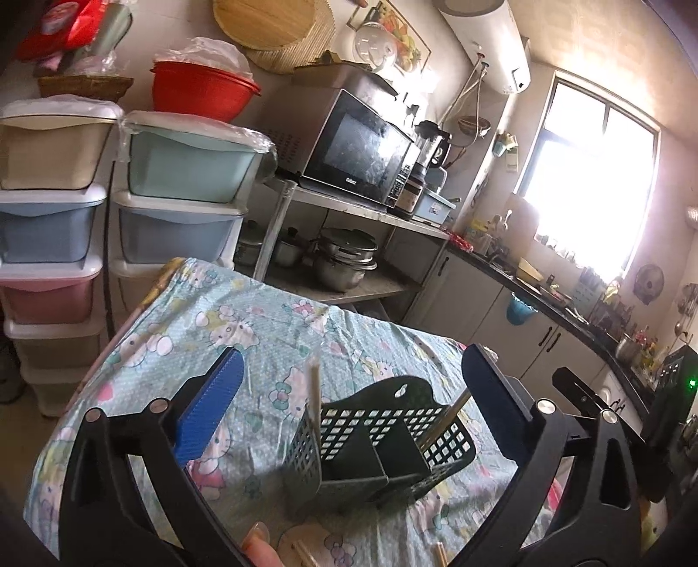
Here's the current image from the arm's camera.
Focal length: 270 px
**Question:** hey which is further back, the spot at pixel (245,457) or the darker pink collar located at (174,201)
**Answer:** I don't see the darker pink collar anywhere in the frame.

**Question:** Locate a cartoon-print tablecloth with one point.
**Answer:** (262,332)

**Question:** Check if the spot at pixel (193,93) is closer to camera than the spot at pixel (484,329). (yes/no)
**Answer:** Yes.

